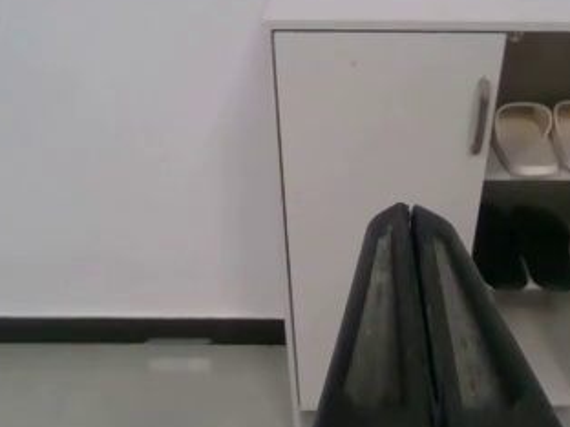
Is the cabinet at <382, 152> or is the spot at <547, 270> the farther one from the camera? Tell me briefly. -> The spot at <547, 270>.
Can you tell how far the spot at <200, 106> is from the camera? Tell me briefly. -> It's roughly 98.5cm from the lens.
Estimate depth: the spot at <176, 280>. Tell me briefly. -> Somewhere near 121.1cm.
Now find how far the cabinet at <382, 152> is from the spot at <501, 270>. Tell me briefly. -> Roughly 32.5cm in a straight line.
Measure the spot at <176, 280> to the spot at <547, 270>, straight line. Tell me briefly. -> approx 69.9cm
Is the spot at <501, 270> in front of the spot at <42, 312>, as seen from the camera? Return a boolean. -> true
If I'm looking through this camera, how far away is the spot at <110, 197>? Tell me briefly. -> I'd estimate 110.2cm.
